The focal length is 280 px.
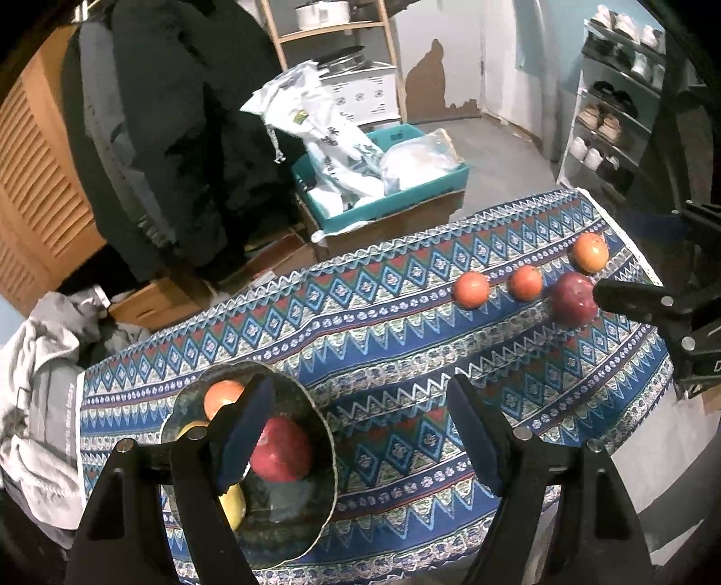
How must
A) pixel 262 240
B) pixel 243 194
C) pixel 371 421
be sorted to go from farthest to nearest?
1. pixel 262 240
2. pixel 243 194
3. pixel 371 421

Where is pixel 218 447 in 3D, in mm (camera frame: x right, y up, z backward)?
(-42, -43, -66)

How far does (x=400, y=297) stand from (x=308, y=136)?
0.35 m

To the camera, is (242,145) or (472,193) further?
(472,193)

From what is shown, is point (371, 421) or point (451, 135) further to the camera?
point (451, 135)

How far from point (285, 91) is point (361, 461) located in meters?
0.59

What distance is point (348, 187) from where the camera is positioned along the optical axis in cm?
53.0

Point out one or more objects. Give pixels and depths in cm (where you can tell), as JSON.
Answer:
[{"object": "patterned tablecloth", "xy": [383, 342], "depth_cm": 31.7}, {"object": "dark glass bowl", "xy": [327, 444]}, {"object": "shoe shelf", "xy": [609, 135]}, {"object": "red apple", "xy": [282, 450], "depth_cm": 22.2}, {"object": "teal crate", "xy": [385, 203], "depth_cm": 49.8}]

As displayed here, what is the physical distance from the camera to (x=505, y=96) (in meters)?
1.18

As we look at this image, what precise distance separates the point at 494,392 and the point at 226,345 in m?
0.35

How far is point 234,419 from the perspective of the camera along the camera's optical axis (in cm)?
7.9

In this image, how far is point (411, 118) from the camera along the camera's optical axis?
54.82 inches

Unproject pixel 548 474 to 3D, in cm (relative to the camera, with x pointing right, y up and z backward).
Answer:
(5.1, -4.6, -5.1)

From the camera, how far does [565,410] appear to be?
0.24 meters

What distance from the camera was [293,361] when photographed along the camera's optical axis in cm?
32.7

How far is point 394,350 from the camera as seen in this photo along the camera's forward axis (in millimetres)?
311

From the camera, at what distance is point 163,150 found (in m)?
0.33

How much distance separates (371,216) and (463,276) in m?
0.25
